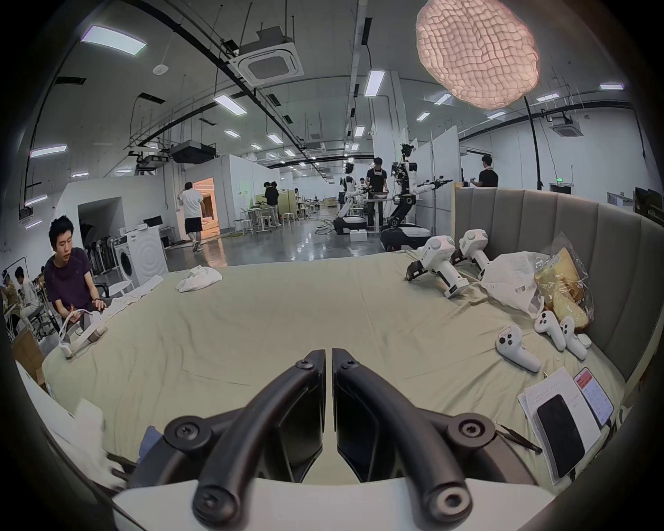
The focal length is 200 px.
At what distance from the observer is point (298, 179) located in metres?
6.609

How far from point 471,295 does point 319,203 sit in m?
6.594

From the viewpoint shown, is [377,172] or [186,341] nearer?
[186,341]

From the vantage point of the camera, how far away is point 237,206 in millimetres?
6257

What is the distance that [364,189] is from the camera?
3903 mm

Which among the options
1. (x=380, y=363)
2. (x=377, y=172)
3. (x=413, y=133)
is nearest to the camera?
(x=380, y=363)

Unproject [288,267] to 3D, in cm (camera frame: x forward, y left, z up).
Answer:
(95.0, 21.7, -0.8)

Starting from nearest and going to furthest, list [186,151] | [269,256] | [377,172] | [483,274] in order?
[483,274]
[269,256]
[377,172]
[186,151]

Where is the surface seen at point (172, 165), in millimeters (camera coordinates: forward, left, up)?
(4988, 5863, 3702)

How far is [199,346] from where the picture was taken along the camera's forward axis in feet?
1.328

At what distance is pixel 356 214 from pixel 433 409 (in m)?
4.380

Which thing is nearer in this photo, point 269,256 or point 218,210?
point 269,256

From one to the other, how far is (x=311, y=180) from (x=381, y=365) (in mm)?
7099

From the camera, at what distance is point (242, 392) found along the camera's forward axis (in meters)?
0.292

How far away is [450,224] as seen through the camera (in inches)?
102.39

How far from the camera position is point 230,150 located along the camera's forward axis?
6.072 meters

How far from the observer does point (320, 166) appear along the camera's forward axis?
6.548 meters

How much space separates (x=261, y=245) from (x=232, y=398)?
4.050m

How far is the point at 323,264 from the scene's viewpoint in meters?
0.966

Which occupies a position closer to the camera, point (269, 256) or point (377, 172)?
point (269, 256)

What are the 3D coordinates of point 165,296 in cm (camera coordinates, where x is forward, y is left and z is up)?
(71.1, 79.4, -14.5)

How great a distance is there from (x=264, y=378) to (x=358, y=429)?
0.336 metres

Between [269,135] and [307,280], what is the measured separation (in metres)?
7.523
